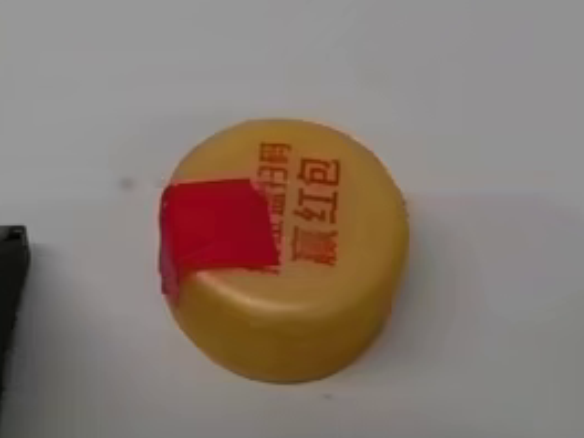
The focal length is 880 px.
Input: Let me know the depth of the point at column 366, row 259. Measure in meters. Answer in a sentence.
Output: The point at column 366, row 259 sits 0.096 m from the camera.
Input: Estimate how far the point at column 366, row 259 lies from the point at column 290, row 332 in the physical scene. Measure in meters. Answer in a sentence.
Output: The distance separating the point at column 290, row 332 and the point at column 366, row 259 is roughly 0.011 m.
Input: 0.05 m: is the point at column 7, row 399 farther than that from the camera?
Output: yes
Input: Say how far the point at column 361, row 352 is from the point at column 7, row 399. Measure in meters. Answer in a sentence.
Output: From the point at column 361, row 352 to the point at column 7, row 399 it is 0.041 m.
